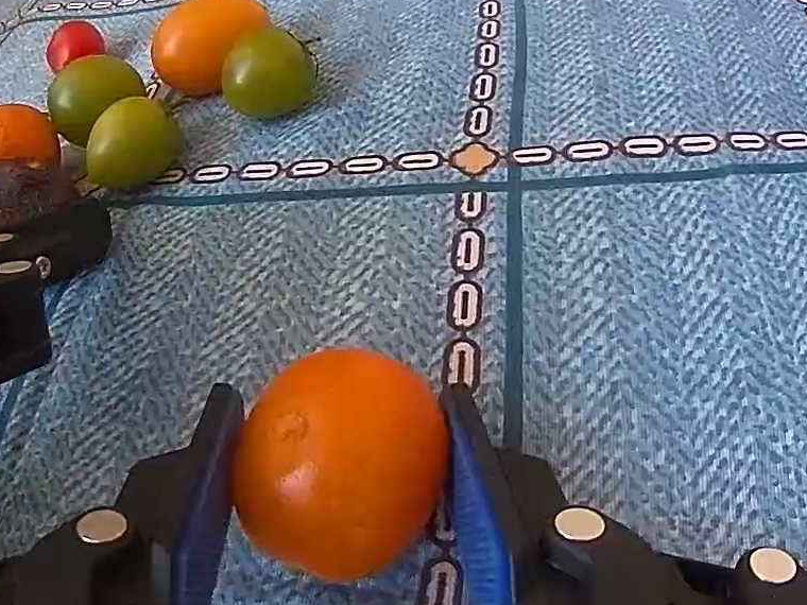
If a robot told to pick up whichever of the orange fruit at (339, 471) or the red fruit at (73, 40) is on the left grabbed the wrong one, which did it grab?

the orange fruit

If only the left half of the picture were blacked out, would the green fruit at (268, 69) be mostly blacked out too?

yes

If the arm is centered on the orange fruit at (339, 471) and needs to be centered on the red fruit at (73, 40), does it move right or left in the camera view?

left

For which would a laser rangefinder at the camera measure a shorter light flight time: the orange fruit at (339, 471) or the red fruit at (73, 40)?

the orange fruit

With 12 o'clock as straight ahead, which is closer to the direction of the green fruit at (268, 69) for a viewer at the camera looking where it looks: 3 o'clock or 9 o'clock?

9 o'clock

